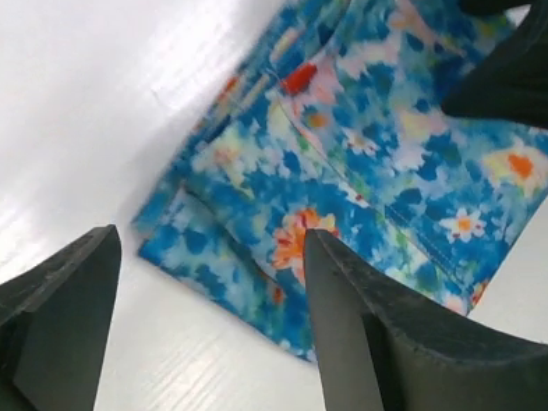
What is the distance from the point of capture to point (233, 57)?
0.290m

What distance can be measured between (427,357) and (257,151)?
0.211 meters

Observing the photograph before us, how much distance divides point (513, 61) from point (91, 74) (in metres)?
0.196

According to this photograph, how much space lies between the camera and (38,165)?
261 mm

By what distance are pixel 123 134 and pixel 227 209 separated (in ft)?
0.220

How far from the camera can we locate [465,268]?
29.7 cm

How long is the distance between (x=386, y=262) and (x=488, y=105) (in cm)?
9.2

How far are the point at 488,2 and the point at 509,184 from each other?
0.325ft

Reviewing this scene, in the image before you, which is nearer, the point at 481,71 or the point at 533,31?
the point at 533,31

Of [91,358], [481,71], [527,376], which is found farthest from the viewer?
[481,71]

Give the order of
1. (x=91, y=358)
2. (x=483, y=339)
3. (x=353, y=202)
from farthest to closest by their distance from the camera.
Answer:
(x=353, y=202) > (x=91, y=358) > (x=483, y=339)

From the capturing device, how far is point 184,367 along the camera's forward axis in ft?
0.939

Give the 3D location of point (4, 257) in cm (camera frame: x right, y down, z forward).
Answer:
(-13.2, 2.5, 25.8)

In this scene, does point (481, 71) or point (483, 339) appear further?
point (481, 71)

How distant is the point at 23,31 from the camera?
0.258 m

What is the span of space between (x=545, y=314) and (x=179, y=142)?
0.822 feet

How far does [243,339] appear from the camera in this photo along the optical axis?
295 millimetres

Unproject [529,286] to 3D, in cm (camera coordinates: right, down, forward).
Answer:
(15.6, 4.9, 35.0)

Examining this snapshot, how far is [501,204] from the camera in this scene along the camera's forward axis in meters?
0.301

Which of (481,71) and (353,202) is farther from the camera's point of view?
(353,202)

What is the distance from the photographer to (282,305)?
285 millimetres

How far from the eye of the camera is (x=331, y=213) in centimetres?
28.0

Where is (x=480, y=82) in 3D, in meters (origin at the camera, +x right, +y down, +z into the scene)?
(0.093, -0.056, 0.252)
